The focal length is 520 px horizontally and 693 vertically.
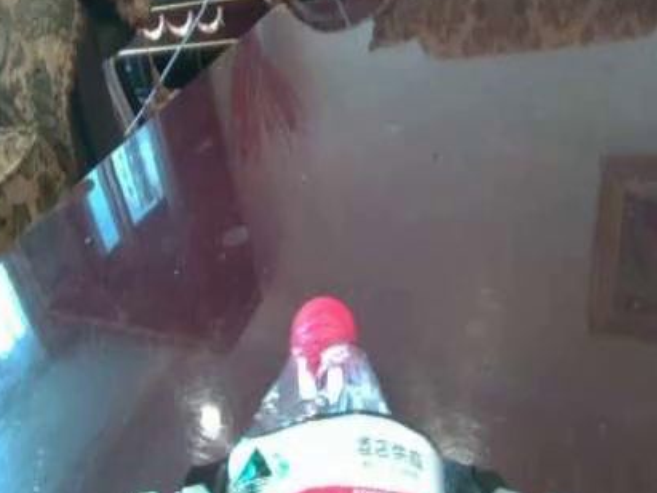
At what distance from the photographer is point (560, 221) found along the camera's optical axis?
1.101ft

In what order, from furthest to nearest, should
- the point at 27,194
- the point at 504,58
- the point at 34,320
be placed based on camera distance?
the point at 27,194 > the point at 504,58 > the point at 34,320

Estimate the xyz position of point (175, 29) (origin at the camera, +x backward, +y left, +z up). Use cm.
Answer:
(-162.6, 47.6, 49.7)

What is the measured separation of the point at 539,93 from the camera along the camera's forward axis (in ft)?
1.552

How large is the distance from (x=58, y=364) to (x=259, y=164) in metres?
0.222

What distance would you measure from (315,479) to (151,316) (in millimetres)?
233

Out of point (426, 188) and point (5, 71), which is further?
point (5, 71)

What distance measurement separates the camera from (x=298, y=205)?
0.413 meters

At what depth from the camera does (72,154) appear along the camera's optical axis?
97.9 cm

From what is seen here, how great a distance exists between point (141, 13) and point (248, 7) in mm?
416

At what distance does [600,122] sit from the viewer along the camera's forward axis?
1.361 feet

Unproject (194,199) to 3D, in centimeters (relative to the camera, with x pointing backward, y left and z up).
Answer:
(-45.7, 11.9, 3.1)

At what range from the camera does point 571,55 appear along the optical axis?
0.520 metres

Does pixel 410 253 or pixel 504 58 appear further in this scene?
pixel 504 58

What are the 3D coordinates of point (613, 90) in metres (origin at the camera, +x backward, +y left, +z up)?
(-0.449, -0.235, 0.096)

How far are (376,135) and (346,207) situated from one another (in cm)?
9.9

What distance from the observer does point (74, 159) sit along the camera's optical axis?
0.985 m

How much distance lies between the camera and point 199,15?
1.554m

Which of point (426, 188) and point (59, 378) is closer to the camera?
point (59, 378)

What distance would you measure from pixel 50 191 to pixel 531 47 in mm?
798

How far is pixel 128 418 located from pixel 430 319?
0.574ft

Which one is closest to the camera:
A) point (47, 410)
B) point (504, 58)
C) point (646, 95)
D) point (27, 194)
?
point (47, 410)

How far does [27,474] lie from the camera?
10.41 inches
